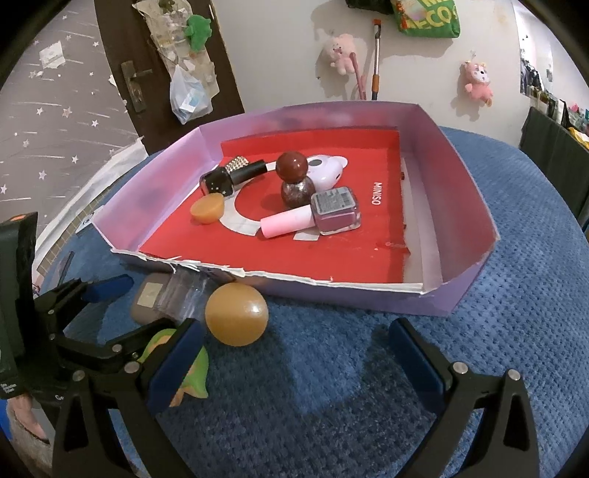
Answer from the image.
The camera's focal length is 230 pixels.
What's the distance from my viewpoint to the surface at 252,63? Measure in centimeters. around 98.5 centimeters
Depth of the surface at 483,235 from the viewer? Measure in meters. around 0.073 meters
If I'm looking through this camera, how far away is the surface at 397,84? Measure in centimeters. around 85.4 centimeters
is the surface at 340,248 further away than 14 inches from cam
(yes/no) no
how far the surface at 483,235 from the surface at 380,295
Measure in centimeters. around 5.7 centimeters
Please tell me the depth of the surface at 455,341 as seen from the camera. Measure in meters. around 0.101 meters
